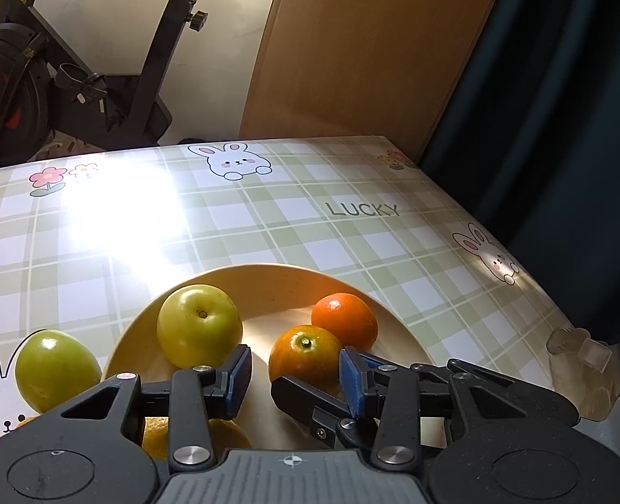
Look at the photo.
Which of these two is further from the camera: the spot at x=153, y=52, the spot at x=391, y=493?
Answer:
the spot at x=153, y=52
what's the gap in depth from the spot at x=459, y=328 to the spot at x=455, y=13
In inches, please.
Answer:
around 5.0 inches
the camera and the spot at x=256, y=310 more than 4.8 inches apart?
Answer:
yep
